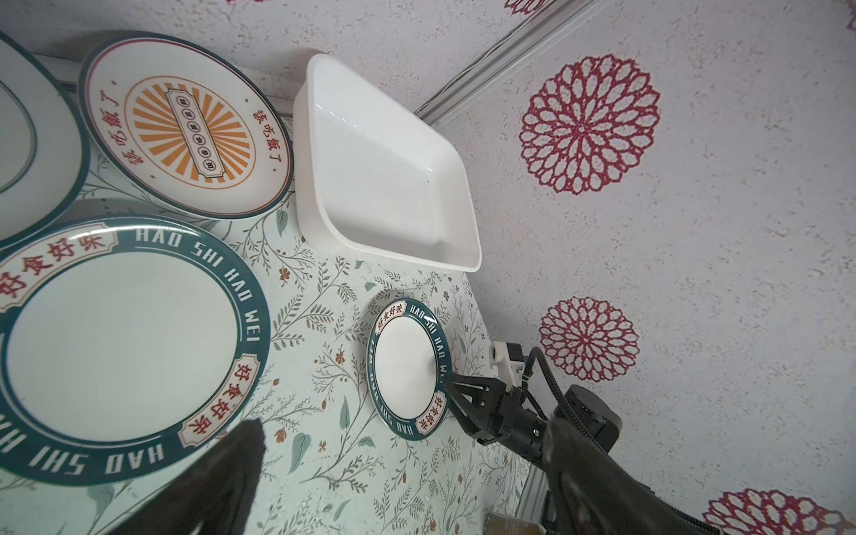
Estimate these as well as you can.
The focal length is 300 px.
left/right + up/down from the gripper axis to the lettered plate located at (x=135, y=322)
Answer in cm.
21 centimetres left; 6 centimetres down
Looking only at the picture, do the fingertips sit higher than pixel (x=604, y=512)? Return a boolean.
True
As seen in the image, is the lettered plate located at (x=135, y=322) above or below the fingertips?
Above
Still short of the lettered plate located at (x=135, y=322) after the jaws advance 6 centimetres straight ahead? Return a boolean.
True
